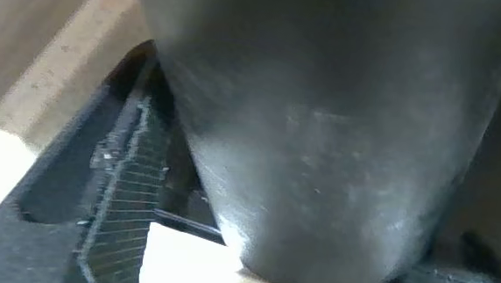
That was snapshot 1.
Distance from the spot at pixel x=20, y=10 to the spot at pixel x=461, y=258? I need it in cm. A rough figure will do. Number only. 16
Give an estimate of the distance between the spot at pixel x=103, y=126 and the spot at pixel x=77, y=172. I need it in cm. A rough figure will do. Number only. 1
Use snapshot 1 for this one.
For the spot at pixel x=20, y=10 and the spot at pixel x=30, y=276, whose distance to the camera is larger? spot at pixel x=20, y=10
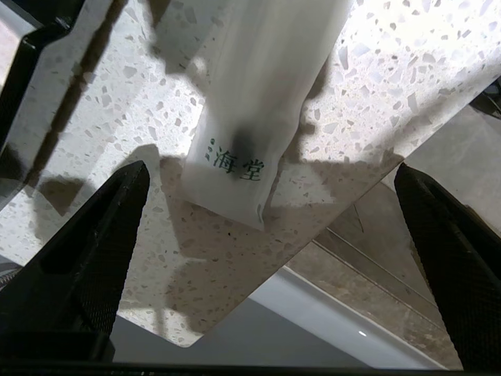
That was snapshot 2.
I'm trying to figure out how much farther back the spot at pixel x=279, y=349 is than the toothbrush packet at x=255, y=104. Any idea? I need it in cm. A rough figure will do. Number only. 44
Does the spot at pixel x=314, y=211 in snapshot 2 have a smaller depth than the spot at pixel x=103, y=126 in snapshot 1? No
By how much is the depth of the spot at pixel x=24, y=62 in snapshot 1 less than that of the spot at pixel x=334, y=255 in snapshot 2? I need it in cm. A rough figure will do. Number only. 30
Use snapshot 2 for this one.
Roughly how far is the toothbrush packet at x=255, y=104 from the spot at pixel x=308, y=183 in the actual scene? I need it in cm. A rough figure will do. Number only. 4
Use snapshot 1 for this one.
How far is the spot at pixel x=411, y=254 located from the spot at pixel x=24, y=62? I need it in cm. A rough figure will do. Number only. 15
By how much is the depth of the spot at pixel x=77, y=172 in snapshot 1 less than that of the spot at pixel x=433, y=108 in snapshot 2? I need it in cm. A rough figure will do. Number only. 4
